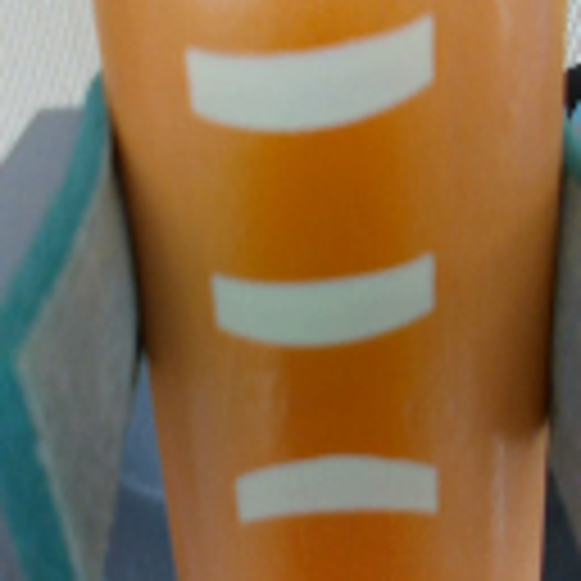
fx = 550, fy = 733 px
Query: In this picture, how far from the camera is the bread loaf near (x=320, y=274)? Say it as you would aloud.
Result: Six centimetres.
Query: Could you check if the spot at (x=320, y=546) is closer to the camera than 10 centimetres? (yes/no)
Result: Yes.
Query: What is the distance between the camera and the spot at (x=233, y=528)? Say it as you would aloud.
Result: Eight centimetres.
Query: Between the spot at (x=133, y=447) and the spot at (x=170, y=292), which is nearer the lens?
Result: The spot at (x=170, y=292).
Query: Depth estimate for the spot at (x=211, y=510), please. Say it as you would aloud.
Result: Eight centimetres.
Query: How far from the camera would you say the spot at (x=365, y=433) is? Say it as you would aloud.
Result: Seven centimetres.
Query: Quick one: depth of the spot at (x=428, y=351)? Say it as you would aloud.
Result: Seven centimetres.
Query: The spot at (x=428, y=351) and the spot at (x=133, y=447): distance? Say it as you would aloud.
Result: Twenty-three centimetres.
